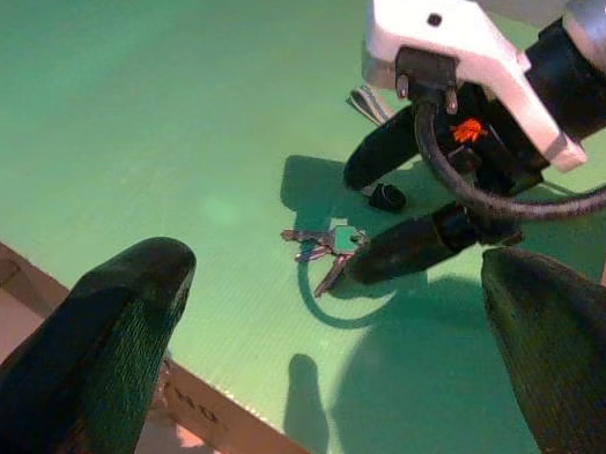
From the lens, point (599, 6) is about 16cm away.
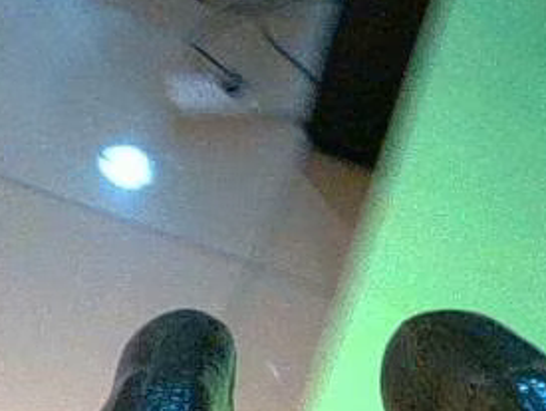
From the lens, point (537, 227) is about 36cm away.
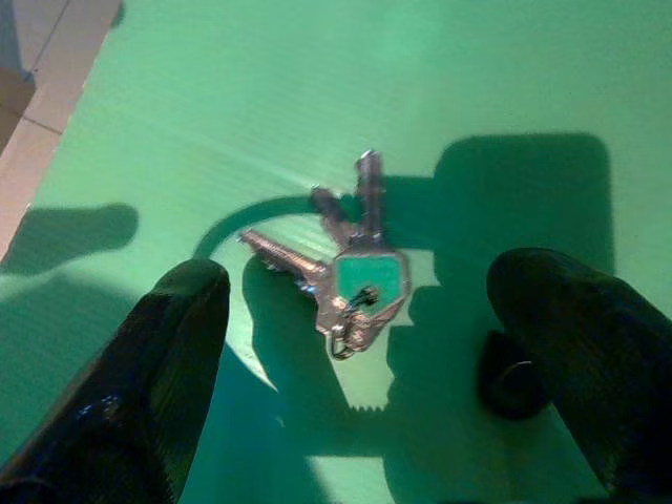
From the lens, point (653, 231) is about 12cm away.
